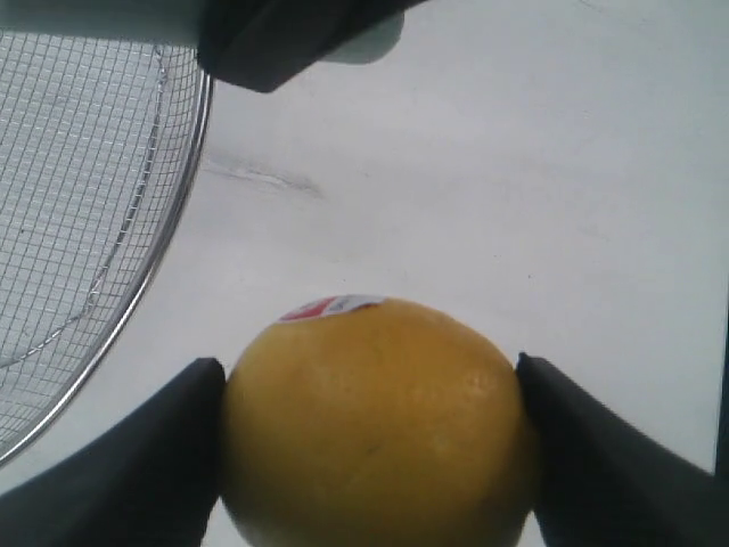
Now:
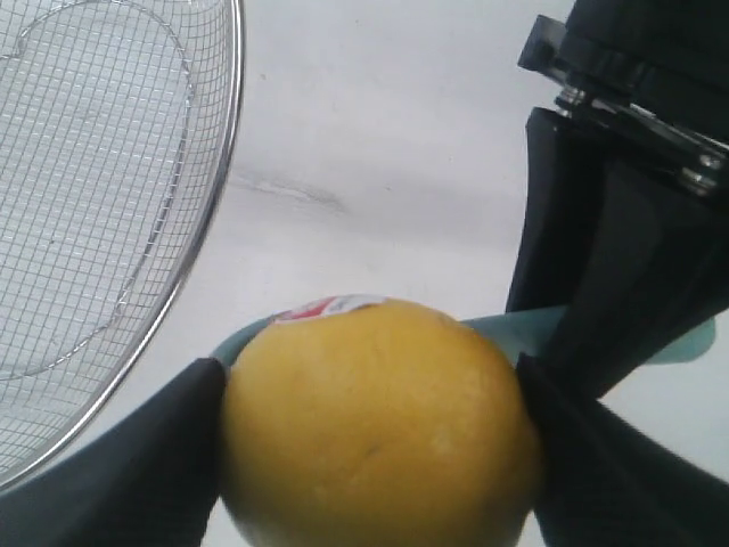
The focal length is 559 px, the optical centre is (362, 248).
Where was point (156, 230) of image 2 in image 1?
[129, 218]
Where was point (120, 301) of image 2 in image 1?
[92, 291]
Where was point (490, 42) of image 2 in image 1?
[467, 26]
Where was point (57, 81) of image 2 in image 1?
[25, 66]
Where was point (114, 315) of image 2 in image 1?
[87, 305]
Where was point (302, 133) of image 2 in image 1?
[278, 119]
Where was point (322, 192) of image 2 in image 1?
[299, 178]
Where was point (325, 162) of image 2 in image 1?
[301, 148]
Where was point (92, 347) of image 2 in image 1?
[65, 337]
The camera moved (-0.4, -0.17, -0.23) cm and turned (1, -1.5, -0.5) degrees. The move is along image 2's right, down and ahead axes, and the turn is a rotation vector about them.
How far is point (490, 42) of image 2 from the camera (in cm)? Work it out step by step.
Same point in image 1: (467, 26)
Lens distortion: small
Corrected for the turn = (467, 26) rotated by (-1, 1.5, 0.5) degrees = (483, 37)
Disparity in x = 483 - 490 = -7 px, too small to triangulate
Depth ~ 31.9 cm
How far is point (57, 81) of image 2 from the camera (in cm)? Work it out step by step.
Same point in image 1: (25, 66)
Lens distortion: small
Corrected for the turn = (25, 66) rotated by (-1, 1.5, 0.5) degrees = (48, 77)
Disparity in x = 48 - 57 = -9 px, too small to triangulate
Depth ~ 31.8 cm
